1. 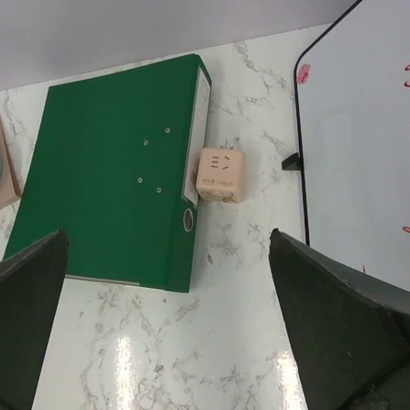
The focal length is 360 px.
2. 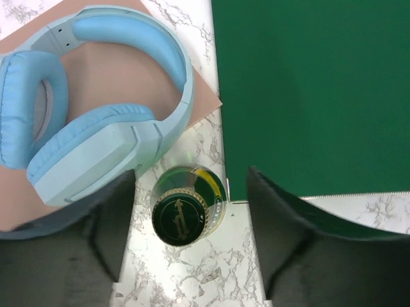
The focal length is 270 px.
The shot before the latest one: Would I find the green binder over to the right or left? Left.
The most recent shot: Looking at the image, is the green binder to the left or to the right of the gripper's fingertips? Right.
